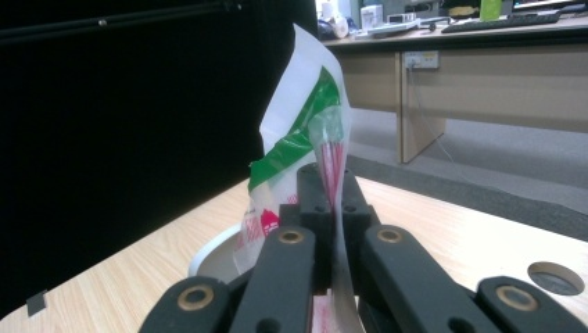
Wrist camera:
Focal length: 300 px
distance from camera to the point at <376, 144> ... 2.2 m
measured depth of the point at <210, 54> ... 0.9 m
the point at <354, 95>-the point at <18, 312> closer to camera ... the point at <18, 312>
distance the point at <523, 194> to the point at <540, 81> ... 0.5 m
